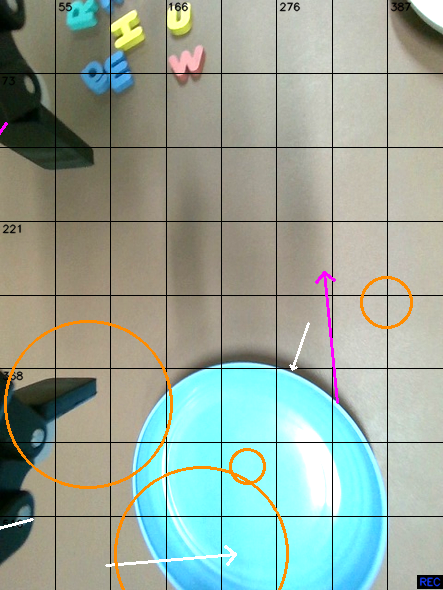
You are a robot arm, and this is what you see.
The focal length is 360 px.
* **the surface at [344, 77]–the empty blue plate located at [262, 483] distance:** 34.4 cm
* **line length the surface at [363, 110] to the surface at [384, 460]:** 27.9 cm
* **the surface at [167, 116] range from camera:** 34.7 cm
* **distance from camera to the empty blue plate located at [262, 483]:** 28.8 cm
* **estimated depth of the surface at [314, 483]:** 27.6 cm
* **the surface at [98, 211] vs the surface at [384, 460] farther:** the surface at [98, 211]
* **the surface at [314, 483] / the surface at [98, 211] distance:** 31.7 cm
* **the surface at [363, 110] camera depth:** 29.2 cm
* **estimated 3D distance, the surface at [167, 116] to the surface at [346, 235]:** 20.8 cm
